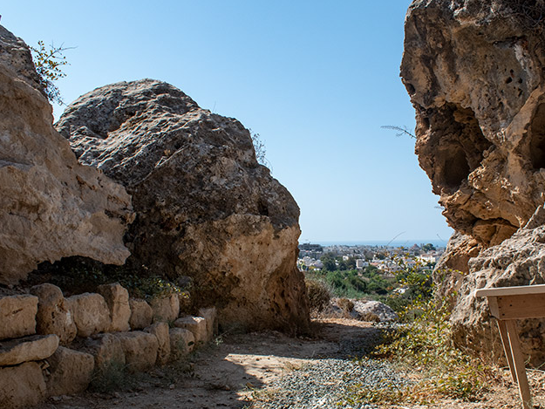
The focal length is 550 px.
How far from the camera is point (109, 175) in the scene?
28.0 feet

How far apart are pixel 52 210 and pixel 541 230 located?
17.4ft

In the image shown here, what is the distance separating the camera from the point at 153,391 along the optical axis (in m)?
5.31

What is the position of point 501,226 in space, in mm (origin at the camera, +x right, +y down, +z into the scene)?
(4145, 394, 9667)

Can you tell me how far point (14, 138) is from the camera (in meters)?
6.53

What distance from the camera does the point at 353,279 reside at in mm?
21047

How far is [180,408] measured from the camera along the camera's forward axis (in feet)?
15.7

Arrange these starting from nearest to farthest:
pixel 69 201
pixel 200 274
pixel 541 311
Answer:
pixel 541 311, pixel 69 201, pixel 200 274

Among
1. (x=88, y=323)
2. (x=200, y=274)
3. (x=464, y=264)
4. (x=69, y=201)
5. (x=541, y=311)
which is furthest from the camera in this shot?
(x=464, y=264)

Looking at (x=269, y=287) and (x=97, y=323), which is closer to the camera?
(x=97, y=323)

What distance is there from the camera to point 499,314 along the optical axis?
154 inches

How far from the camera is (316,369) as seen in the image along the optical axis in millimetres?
6336

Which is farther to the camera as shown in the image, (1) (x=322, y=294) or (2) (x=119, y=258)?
(1) (x=322, y=294)

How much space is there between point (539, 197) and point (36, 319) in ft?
22.5

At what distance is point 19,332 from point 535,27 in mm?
7544

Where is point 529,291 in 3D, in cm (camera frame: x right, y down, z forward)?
(179, 61, 369)

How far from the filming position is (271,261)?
9016 millimetres

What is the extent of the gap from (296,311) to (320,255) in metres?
27.6

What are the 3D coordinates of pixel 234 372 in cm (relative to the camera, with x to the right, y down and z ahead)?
(-42, 187, 608)

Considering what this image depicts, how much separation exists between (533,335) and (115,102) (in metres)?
7.72

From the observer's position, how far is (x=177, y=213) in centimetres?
840

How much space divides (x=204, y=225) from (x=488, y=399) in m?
5.05

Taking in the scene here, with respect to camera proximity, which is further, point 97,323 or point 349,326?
point 349,326
